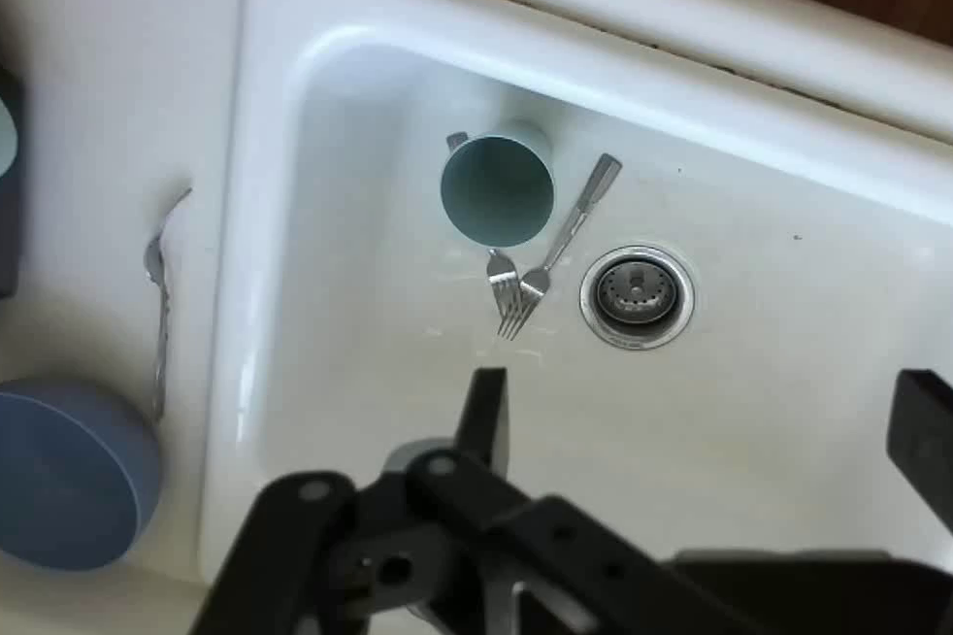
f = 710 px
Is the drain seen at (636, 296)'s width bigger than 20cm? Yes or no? no
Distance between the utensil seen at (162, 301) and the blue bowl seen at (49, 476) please 21.6cm
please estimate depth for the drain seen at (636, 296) 55.1cm
